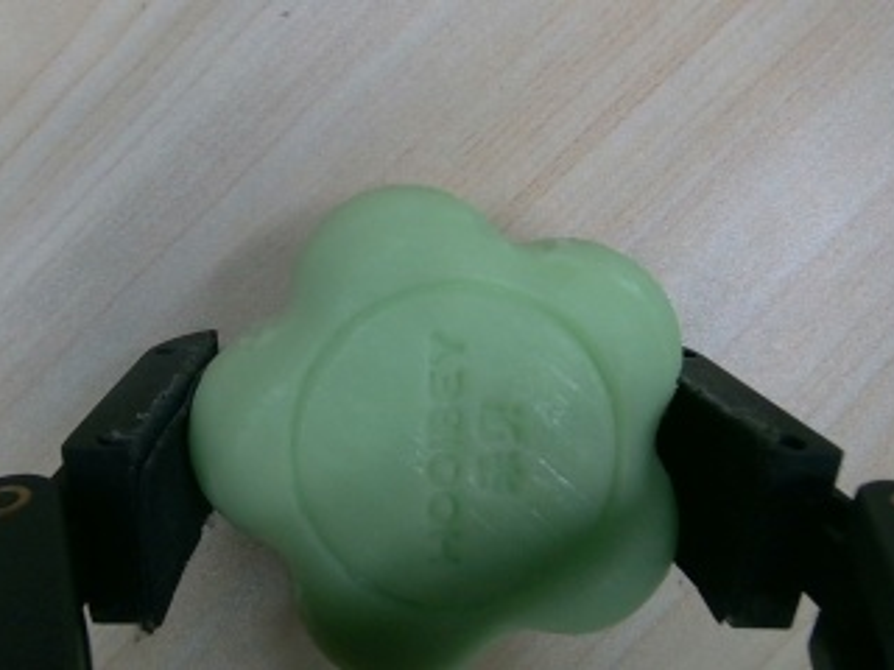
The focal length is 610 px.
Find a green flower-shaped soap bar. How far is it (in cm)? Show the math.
Pixel: (426, 420)
Edges: (194, 427), (655, 427)
Size in the image = 655 - 194 = 461 px
True size ≈ 5.7 cm
Depth = focal length × true size / size in the image = 610 × 5.7 / 461 = 7.5 cm
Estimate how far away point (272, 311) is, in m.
0.108
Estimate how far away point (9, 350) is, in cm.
10.7
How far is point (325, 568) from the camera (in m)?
0.073
